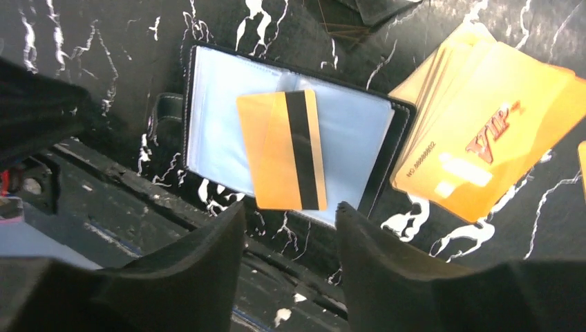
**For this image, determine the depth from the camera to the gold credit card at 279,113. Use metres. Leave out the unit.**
0.195

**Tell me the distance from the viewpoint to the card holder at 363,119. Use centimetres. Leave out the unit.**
18.2

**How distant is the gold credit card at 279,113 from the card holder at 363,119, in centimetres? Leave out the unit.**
5.3

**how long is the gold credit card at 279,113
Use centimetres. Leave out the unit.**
8.4

